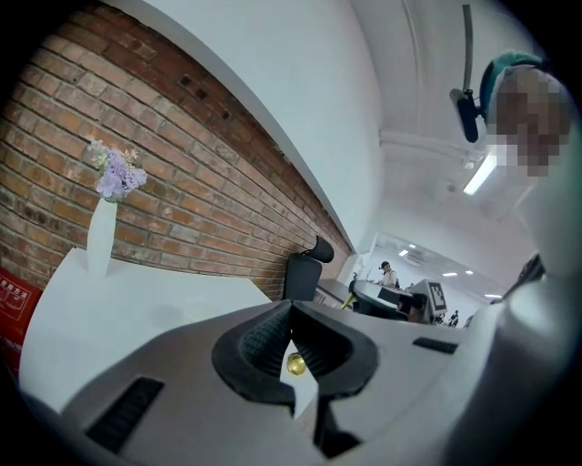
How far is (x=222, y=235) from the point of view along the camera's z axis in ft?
1.903

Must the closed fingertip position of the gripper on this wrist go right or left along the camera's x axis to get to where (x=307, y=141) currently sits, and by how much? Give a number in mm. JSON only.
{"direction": "right", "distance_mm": 71}

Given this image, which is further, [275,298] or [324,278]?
[324,278]

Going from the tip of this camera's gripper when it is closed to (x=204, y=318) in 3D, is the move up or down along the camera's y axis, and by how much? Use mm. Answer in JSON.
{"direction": "down", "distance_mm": 213}

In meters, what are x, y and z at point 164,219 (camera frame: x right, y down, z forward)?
(-0.442, -0.047, 0.379)

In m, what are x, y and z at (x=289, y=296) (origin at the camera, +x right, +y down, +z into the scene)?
(-0.008, 0.439, 0.904)

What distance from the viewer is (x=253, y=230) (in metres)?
0.708

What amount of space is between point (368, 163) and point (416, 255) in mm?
4758

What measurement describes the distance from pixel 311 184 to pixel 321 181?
0.232ft

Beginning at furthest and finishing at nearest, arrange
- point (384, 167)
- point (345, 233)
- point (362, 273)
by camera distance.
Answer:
point (362, 273) > point (384, 167) > point (345, 233)

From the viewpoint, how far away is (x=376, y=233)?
270.1 cm

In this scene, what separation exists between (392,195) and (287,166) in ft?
10.286

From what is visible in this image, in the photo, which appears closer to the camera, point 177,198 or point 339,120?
point 177,198

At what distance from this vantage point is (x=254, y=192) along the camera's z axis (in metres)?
0.630

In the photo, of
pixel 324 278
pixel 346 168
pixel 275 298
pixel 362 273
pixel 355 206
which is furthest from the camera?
pixel 362 273

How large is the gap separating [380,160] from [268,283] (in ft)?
7.863

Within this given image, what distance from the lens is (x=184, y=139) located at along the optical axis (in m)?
0.337

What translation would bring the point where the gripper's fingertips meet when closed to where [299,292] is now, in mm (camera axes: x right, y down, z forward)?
(59, 399, 884)

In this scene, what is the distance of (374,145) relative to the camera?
1358mm

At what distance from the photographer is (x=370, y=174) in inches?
61.52

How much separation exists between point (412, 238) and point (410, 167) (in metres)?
1.424

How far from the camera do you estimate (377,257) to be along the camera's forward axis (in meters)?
4.788

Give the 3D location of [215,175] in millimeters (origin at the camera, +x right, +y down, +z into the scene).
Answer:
(-289, -224, 470)

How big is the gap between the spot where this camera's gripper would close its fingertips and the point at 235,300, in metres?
0.529

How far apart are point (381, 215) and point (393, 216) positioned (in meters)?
0.266

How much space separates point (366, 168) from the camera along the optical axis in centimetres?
135.2

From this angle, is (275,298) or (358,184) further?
(358,184)
